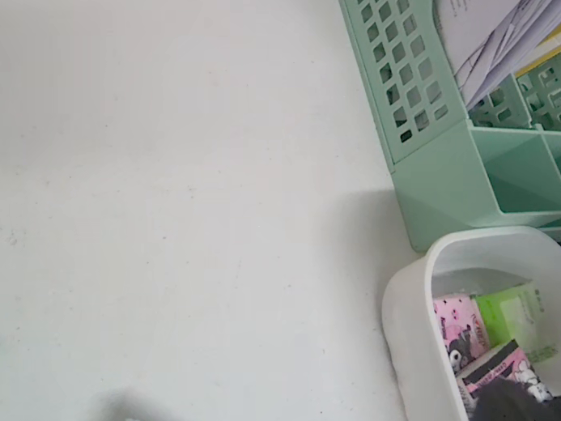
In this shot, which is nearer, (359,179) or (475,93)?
(475,93)

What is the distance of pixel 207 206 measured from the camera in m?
0.394

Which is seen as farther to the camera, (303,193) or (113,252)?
(303,193)

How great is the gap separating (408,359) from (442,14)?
244 millimetres

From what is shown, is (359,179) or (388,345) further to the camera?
(359,179)

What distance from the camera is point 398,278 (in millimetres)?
419

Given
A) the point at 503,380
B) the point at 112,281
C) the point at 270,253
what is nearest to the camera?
the point at 503,380

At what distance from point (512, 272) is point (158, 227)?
31.2 centimetres

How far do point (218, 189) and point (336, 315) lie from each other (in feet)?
0.392

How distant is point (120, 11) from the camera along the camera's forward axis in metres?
0.405

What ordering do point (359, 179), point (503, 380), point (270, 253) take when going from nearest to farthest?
point (503, 380) → point (270, 253) → point (359, 179)

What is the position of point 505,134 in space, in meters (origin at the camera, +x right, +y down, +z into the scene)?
(0.173, -0.059, 0.444)

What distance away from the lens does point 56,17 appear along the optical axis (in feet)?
1.236

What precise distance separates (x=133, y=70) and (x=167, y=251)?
0.433 ft

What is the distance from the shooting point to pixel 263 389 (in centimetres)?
37.7

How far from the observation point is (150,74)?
403 mm

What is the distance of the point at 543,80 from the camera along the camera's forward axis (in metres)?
0.541

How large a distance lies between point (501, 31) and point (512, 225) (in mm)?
138

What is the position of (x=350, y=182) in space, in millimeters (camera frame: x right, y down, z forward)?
(56, -25, 466)

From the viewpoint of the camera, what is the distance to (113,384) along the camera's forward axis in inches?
13.04

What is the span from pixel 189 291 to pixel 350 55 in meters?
0.272

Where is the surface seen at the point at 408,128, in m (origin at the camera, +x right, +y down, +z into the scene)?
(0.105, -0.067, 0.466)

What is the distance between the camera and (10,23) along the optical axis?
35.8cm
